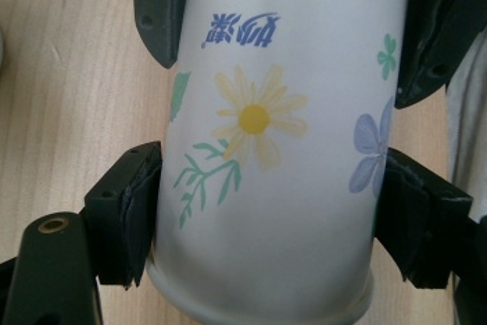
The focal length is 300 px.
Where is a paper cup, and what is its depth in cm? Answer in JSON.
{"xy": [285, 85], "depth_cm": 5.4}
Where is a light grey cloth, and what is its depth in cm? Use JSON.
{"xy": [484, 89], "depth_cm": 16.6}
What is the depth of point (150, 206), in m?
0.07
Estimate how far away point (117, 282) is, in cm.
6.6
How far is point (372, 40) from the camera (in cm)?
5.6
